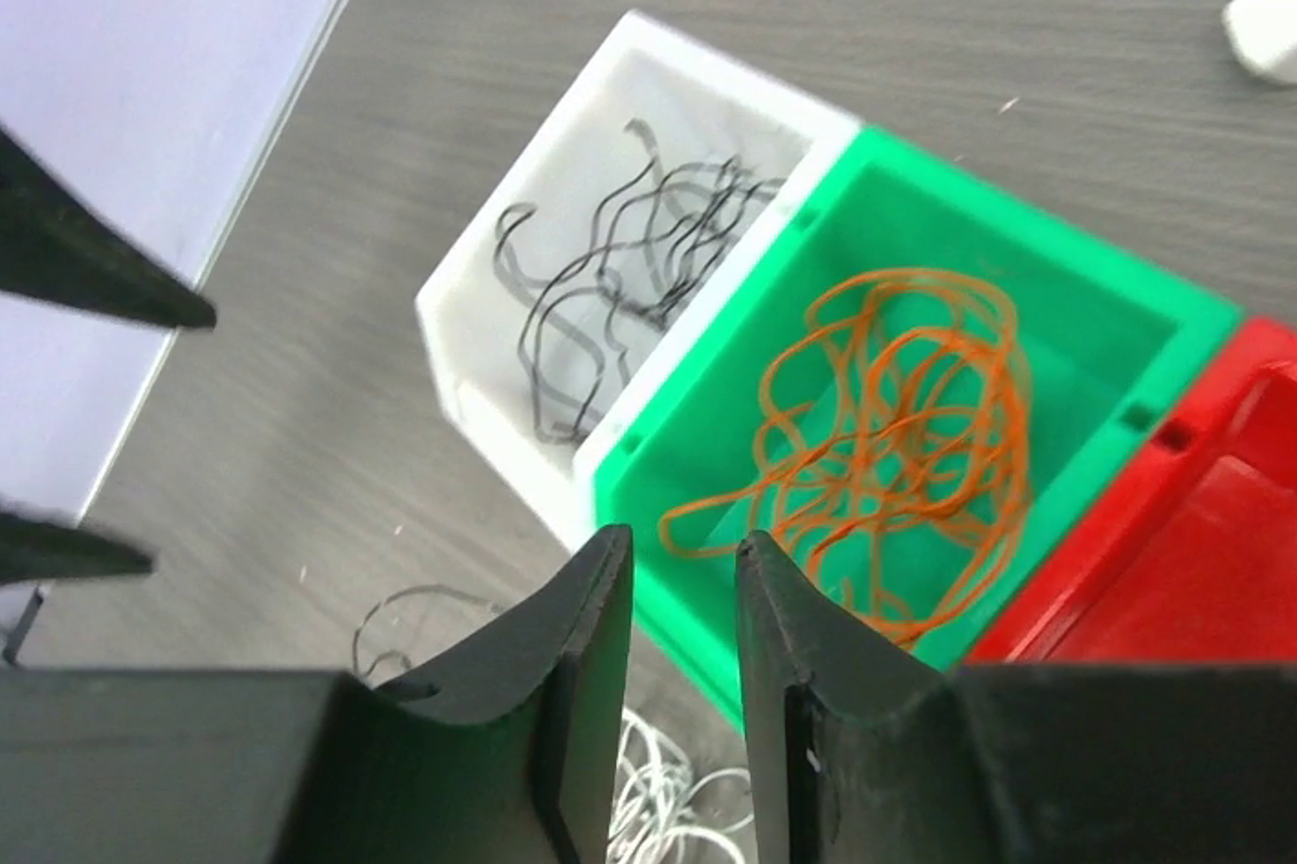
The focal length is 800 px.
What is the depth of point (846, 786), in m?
0.050
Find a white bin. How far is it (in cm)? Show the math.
Position in the image: (723, 110)
Edge pixels: (479, 452), (737, 62)
Apparent span = sqrt((737 - 479)**2 + (452 - 62)**2) = 468 px
True span ~ 18.6 cm
Distance from the camera = focal length * true span / apparent span = 800 * 18.6 / 468 = 31.8 cm
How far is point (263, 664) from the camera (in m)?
0.420
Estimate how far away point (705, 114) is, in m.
0.309
